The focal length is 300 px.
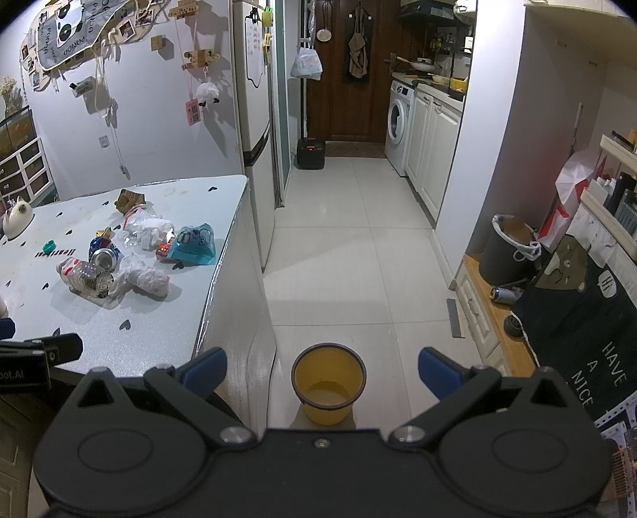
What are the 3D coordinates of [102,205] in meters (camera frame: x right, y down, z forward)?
(-0.767, -0.245, 0.785)

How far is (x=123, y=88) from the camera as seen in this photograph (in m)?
0.82

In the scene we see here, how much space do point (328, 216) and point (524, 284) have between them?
4.436 ft

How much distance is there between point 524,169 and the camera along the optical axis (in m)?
1.03

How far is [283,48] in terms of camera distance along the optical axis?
165.0 centimetres

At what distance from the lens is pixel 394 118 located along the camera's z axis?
7.922ft

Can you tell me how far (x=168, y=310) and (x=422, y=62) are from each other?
2.99 metres

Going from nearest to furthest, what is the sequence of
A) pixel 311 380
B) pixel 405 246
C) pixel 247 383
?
1. pixel 247 383
2. pixel 311 380
3. pixel 405 246

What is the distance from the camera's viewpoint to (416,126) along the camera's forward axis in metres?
2.02

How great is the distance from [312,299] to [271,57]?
1311mm

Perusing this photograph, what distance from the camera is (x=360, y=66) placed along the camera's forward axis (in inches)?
95.64

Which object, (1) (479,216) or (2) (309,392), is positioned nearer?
(2) (309,392)

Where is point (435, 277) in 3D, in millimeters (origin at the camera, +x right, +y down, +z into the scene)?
(638, 2, 1632)

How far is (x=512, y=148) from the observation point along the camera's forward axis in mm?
974

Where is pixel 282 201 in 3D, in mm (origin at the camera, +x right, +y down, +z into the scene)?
(-314, -554, 2096)

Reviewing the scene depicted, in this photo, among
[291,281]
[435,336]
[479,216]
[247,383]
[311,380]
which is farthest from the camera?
[291,281]

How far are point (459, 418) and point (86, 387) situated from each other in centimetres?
10.4

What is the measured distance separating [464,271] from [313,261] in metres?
0.84

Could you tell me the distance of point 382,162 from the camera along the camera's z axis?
2791 millimetres

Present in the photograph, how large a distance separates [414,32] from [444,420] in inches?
134.05

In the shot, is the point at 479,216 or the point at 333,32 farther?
the point at 333,32

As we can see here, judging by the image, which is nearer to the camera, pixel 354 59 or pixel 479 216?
pixel 479 216

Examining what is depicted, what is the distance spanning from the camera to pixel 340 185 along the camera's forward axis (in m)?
2.38
